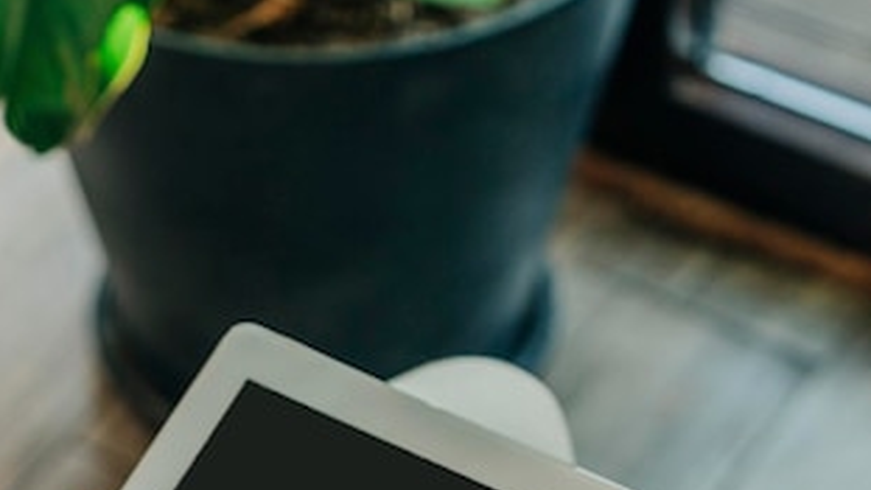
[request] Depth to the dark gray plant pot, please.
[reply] 2.11 metres
